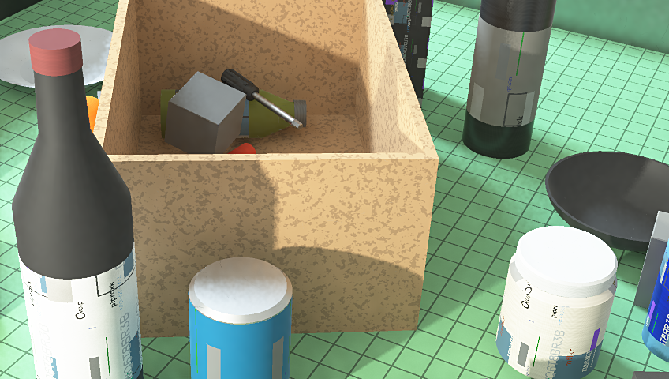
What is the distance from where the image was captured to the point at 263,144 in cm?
109.2

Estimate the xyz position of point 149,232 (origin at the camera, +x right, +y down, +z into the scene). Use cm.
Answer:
(-14.2, 3.3, 77.0)

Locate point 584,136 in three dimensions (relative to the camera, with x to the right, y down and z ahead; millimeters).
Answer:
(286, -60, 1149)

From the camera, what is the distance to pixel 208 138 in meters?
0.988

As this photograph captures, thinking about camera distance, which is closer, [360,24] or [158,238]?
[158,238]

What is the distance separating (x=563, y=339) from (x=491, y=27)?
1.241 ft

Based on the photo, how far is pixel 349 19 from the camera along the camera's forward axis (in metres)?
1.092

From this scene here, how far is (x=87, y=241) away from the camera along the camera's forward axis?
635 millimetres

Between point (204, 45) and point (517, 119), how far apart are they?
347mm

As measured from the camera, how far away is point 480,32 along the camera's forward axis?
1045 mm

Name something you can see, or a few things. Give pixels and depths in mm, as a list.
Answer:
- bowl [611, 196]: 1037 mm
- jar [556, 303]: 759 mm

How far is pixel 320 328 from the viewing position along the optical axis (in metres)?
0.840

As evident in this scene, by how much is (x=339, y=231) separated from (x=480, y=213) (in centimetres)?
26.0

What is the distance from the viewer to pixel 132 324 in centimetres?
70.1

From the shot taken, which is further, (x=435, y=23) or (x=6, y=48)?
(x=435, y=23)

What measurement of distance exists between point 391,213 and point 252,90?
324 millimetres

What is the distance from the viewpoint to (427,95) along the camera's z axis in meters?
1.213
